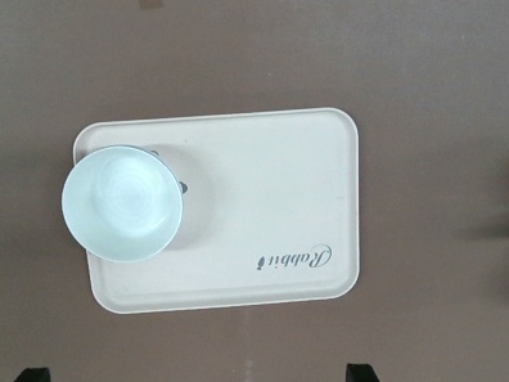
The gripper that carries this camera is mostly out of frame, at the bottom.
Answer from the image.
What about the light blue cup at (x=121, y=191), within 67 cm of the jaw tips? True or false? True
